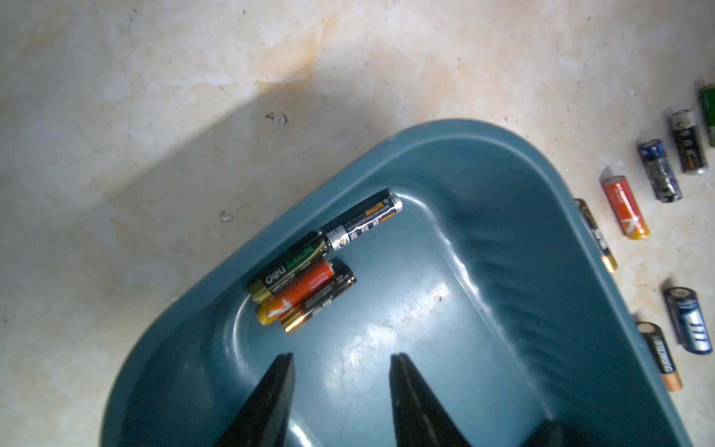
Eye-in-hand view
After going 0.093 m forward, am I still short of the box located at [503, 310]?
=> No
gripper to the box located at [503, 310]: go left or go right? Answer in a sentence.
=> To center on the box located at [503, 310], the arm must translate right.
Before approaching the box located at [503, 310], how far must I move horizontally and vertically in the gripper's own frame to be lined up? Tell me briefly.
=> Go 0.094 m right and 0.025 m down.
